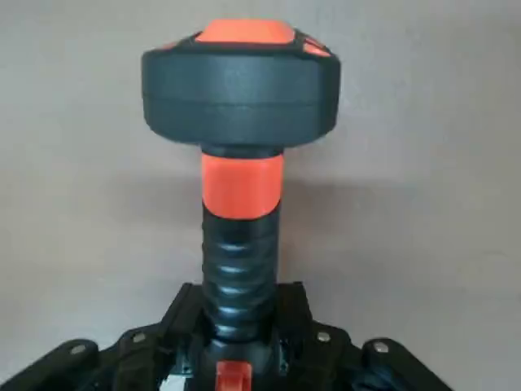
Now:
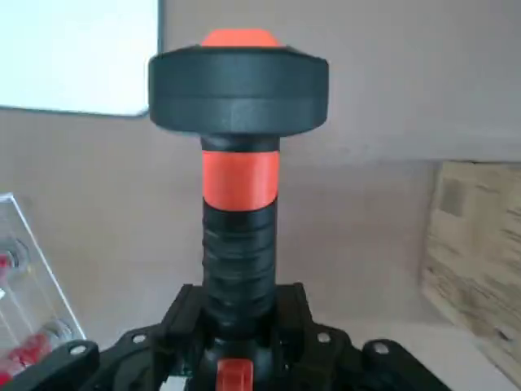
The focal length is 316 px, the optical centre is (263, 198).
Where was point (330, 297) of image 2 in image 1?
[494, 347]
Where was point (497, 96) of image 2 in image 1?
out of view
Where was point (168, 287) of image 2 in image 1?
[124, 320]
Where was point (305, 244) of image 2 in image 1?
[443, 223]
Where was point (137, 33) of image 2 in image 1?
out of view
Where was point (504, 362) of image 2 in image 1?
out of view
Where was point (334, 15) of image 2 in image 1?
out of view
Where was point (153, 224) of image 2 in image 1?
[83, 175]
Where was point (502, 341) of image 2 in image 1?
out of view
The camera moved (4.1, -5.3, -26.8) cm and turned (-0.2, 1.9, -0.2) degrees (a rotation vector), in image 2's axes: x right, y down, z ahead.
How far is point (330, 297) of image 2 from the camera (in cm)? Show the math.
In image 1: (494, 347)
Lens distortion: small
With the camera's turn undone = (494, 347) rotated by (0.2, -1.9, 0.2) degrees = (477, 343)
Disparity in x = 477 − 330 = 147 px
Pixels from centre = 477 − 263 = 214 px
Depth = (focal length × move right − pixels from centre × move ahead) / disparity = (316 × 4.1 − 214 × (-26.8)) / 147 = (1295.6 − (-5735.2)) / 147 = 7030.8 / 147 = 47.8 cm
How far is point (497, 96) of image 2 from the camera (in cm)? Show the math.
In image 1: out of view, so can't triangulate
Depth by eye ≈ 42.6 cm
